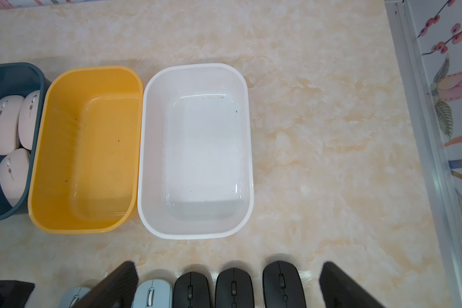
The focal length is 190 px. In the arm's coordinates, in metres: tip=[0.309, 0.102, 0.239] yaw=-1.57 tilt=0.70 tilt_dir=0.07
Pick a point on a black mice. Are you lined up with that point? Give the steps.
Black mice: at (235, 304)
Going straight down, the gripper lands at: (237, 234)
Error right in the picture ~ -0.003 m
Error up in the picture ~ -0.086 m
Picture right, in the arm's axes = (cos(yaw), sin(yaw)) = (cos(-1.57), sin(-1.57)) = (0.001, -1.000)
Picture up, in the arm's axes = (-sin(yaw), cos(yaw)) = (1.000, 0.001)
Move = error right * picture right + error up * picture up = -0.003 * (0.001, -1.000) + (-0.086) * (1.000, 0.001) = (-0.086, 0.003) m
Target = tip + move = (0.309, 0.102) + (-0.086, 0.003) = (0.223, 0.105) m
Distance to move = sqrt((-0.086)**2 + 0.003**2) = 0.086 m
Lined up (within 0.02 m)? 0.086 >= 0.02, so no
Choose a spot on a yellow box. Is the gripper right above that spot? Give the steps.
Yellow box: at (93, 70)
Going straight down, the gripper lands at: (237, 234)
Error right in the picture ~ -0.235 m
Error up in the picture ~ 0.244 m
Picture right, in the arm's axes = (cos(yaw), sin(yaw)) = (cos(-1.57), sin(-1.57)) = (0.001, -1.000)
Picture up, in the arm's axes = (-sin(yaw), cos(yaw)) = (1.000, 0.001)
Move = error right * picture right + error up * picture up = -0.235 * (0.001, -1.000) + 0.244 * (1.000, 0.001) = (0.244, 0.235) m
Target = tip + move = (0.309, 0.102) + (0.244, 0.235) = (0.553, 0.337) m
Distance to move = sqrt(0.244**2 + 0.235**2) = 0.339 m
Lined up (within 0.02 m)? 0.339 >= 0.02, so no
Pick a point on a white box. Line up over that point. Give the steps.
White box: at (197, 67)
Going straight down, the gripper lands at: (237, 234)
Error right in the picture ~ -0.061 m
Error up in the picture ~ 0.241 m
Picture right, in the arm's axes = (cos(yaw), sin(yaw)) = (cos(-1.57), sin(-1.57)) = (0.001, -1.000)
Picture up, in the arm's axes = (-sin(yaw), cos(yaw)) = (1.000, 0.001)
Move = error right * picture right + error up * picture up = -0.061 * (0.001, -1.000) + 0.241 * (1.000, 0.001) = (0.241, 0.061) m
Target = tip + move = (0.309, 0.102) + (0.241, 0.061) = (0.550, 0.163) m
Distance to move = sqrt(0.241**2 + 0.061**2) = 0.249 m
Lined up already (within 0.02 m)? 0.249 >= 0.02, so no
